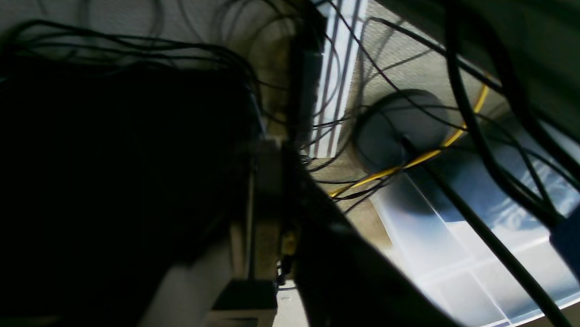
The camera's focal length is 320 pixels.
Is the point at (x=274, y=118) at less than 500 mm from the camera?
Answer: no
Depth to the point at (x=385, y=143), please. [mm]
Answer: 765 mm
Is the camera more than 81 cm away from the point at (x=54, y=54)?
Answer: no
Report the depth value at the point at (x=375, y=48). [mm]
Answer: 642 mm
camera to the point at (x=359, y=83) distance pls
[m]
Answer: 0.678 m
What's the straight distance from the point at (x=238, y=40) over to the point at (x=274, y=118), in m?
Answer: 0.171 m
